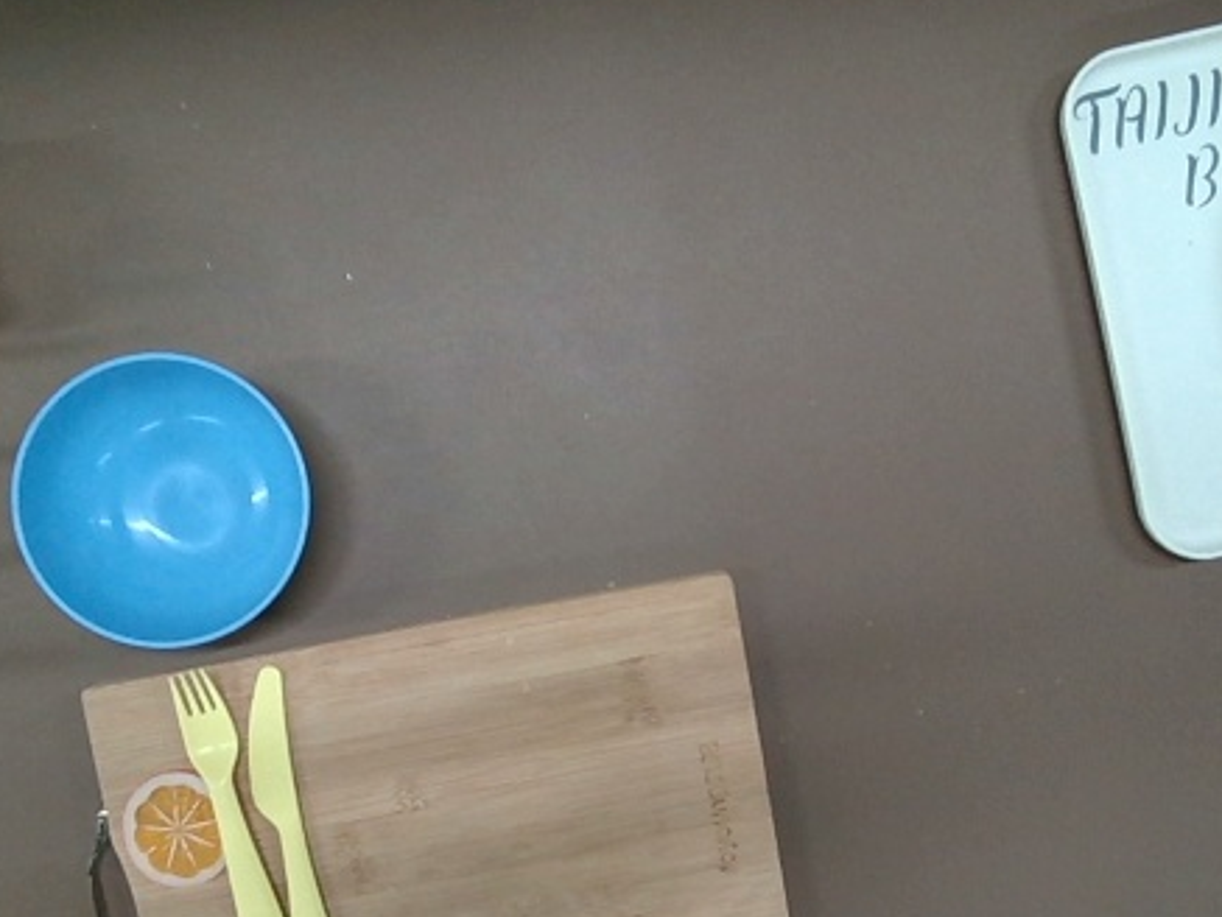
1. Pick true or false: the plate at pixel (160, 501) would be the shorter one if set beside the orange at pixel (166, 828).
[A] false
[B] true
A
2. If you wanted to hide one of these under the other, which would go underneath, the orange at pixel (166, 828) or the plate at pixel (160, 501)?
[A] the orange
[B] the plate
A
